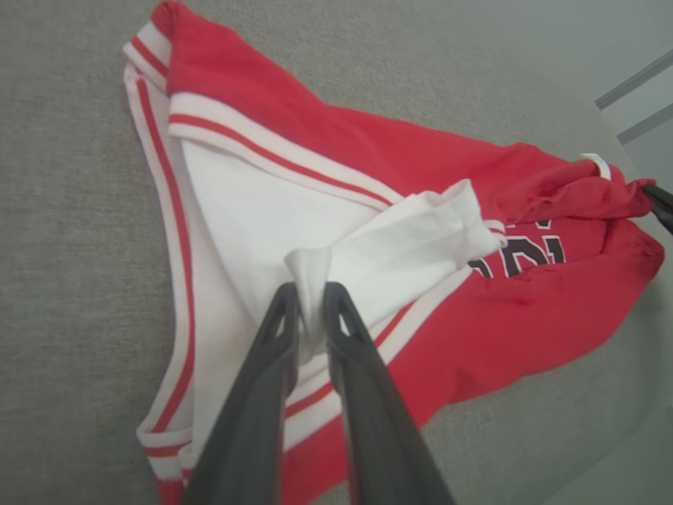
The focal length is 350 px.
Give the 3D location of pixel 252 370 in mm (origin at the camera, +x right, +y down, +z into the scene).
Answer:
(-17, 24, 70)

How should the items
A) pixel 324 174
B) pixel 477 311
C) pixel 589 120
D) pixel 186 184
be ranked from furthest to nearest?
pixel 589 120
pixel 477 311
pixel 324 174
pixel 186 184

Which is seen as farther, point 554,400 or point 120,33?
point 554,400

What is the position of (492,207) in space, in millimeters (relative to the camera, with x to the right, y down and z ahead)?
(95, -27, 215)

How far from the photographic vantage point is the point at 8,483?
89mm

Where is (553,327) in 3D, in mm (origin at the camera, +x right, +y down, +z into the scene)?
(131, 46, 217)

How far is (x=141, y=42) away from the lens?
136 millimetres

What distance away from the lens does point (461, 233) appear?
0.15 meters

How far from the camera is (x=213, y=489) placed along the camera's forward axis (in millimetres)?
50

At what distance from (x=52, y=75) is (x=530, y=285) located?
10.32 inches

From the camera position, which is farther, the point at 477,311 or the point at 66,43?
the point at 477,311

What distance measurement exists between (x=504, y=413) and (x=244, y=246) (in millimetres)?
179

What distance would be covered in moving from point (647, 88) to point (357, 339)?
4.323 ft

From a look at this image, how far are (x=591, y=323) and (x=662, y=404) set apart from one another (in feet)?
0.58

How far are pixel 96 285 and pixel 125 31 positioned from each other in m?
0.12

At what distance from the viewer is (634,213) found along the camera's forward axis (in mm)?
314

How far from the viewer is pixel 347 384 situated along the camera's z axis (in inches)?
2.78

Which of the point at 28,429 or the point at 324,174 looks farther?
the point at 324,174

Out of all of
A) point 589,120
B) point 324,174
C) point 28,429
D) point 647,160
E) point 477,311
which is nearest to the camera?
point 28,429

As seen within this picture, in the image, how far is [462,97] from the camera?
29.7 cm

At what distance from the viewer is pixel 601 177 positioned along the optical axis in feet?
0.93

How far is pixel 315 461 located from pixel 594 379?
0.811 ft

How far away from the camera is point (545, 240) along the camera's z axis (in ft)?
0.83
